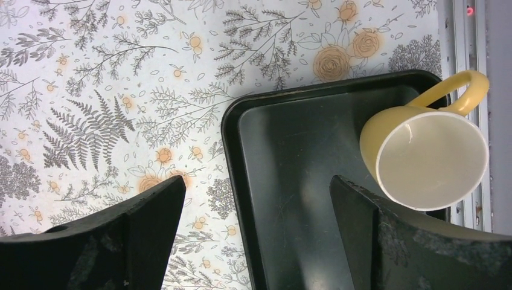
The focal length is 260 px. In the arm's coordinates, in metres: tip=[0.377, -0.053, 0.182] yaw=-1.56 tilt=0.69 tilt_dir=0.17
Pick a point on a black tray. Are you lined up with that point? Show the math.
Black tray: pixel (292, 128)
Spot straight below the gripper: (277, 135)
Offset right in the picture ≈ 0.018 m
Offset up in the picture ≈ 0.009 m
Picture right, in the arm's axes = (cos(yaw), sin(yaw)) = (cos(-1.56), sin(-1.56)) = (0.011, -1.000)
Picture up, in the arm's axes = (-sin(yaw), cos(yaw)) = (1.000, 0.011)
Move = offset right × picture right + offset up × picture up = 0.018 × (0.011, -1.000) + 0.009 × (1.000, 0.011) = (0.009, -0.018) m
New position = tip + move = (0.377, -0.053) + (0.009, -0.018) = (0.386, -0.071) m
Distance to move = √(0.009² + (-0.018)²) = 0.02012 m
Lined up (within 0.02 m)? 0.02012 ≥ 0.02, so no
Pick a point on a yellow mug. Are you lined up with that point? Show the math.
Yellow mug: pixel (424, 146)
Spot straight below the gripper: (277, 135)
Offset right in the picture ≈ 0.147 m
Offset up in the picture ≈ -0.003 m
Picture right, in the arm's axes = (cos(yaw), sin(yaw)) = (cos(-1.56), sin(-1.56)) = (0.011, -1.000)
Picture up, in the arm's axes = (-sin(yaw), cos(yaw)) = (1.000, 0.011)
Move = offset right × picture right + offset up × picture up = 0.147 × (0.011, -1.000) + (-0.003) × (1.000, 0.011) = (-0.001, -0.147) m
New position = tip + move = (0.377, -0.053) + (-0.001, -0.147) = (0.376, -0.200) m
Distance to move = √((-0.001)² + (-0.147)²) = 0.147 m
Lined up (within 0.02 m)? 0.147 ≥ 0.02, so no
